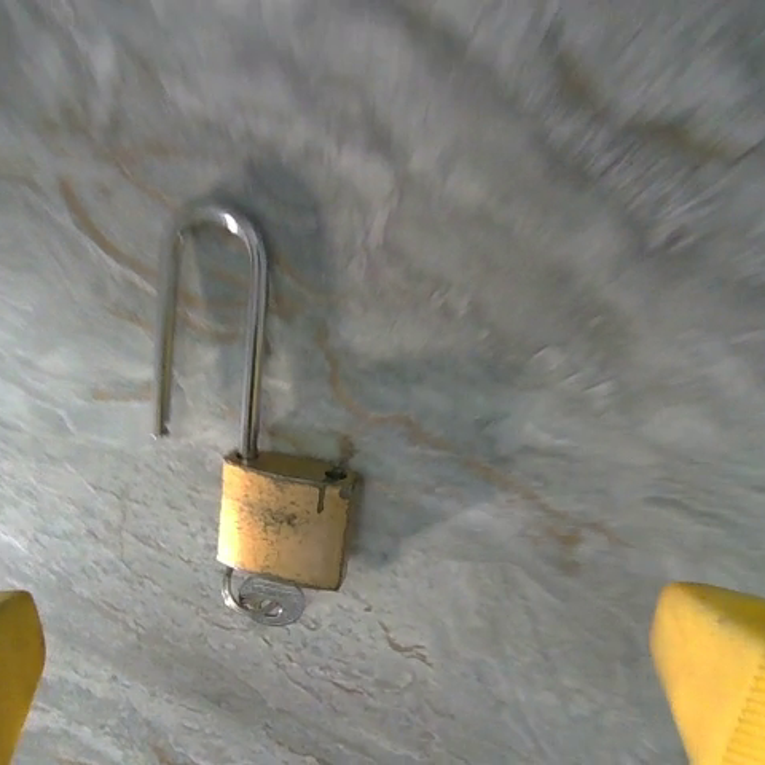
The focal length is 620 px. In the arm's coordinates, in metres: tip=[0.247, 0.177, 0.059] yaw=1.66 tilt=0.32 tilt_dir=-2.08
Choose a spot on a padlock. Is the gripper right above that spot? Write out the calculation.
Padlock: pixel (284, 517)
Spot straight below the gripper: (404, 485)
Gap right in the image ≈ -0.023 m
Gap up in the image ≈ -0.004 m
Image right, in the arm's axes = (cos(yaw), sin(yaw)) = (cos(1.66), sin(1.66)) = (-0.089, 0.996)
Image up, in the arm's axes = (-sin(yaw), cos(yaw)) = (-0.996, -0.089)
Move = gap right × image right + gap up × image up = -0.023 × (-0.089, 0.996) + (-0.004) × (-0.996, -0.089) = (0.006, -0.023) m
Target = tip + move = (0.247, 0.177) + (0.006, -0.023) = (0.253, 0.154) m
Distance to move = √(0.006² + (-0.023)²) = 0.024 m
Lined up (within 0.02 m)? 0.024 ≥ 0.02, so no
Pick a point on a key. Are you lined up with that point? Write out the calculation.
Key: pixel (263, 598)
Spot straight below the gripper: (404, 485)
Gap right in the image ≈ -0.036 m
Gap up in the image ≈ -0.034 m
Image right, in the arm's axes = (cos(yaw), sin(yaw)) = (cos(1.66), sin(1.66)) = (-0.089, 0.996)
Image up, in the arm's axes = (-sin(yaw), cos(yaw)) = (-0.996, -0.089)
Move = gap right × image right + gap up × image up = -0.036 × (-0.089, 0.996) + (-0.034) × (-0.996, -0.089) = (0.037, -0.033) m
Target = tip + move = (0.247, 0.177) + (0.037, -0.033) = (0.284, 0.144) m
Distance to move = √(0.037² + (-0.033)²) = 0.050 m
Lined up (within 0.02 m)? 0.050 ≥ 0.02, so no
